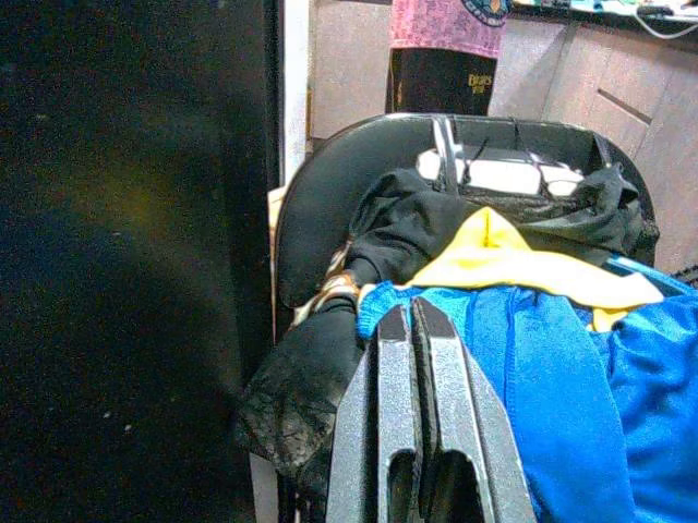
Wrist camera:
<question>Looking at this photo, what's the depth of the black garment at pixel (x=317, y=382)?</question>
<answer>22.1 cm</answer>
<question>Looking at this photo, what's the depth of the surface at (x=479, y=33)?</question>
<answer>101.0 cm</answer>
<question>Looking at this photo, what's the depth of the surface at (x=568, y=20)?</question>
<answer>149.4 cm</answer>
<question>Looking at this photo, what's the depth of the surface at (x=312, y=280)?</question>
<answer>41.3 cm</answer>
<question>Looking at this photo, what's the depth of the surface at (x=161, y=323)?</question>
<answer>22.1 cm</answer>
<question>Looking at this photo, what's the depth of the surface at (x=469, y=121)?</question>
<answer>42.4 cm</answer>
